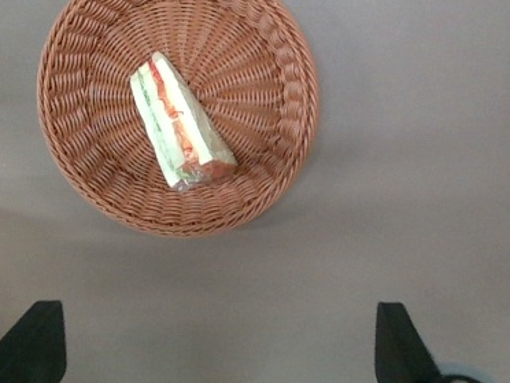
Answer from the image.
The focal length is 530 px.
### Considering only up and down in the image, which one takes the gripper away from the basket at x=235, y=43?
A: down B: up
A

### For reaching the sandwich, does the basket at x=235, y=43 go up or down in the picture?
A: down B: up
A

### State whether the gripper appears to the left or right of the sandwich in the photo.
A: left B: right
B

